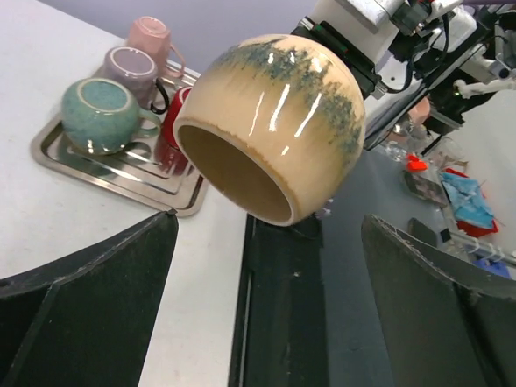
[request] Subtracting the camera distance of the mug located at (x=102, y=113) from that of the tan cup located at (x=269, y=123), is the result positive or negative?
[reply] Negative.
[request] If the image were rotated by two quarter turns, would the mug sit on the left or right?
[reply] Right.
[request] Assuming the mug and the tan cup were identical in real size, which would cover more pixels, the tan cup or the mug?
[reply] The tan cup.
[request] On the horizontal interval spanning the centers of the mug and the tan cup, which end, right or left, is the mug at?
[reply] Left.
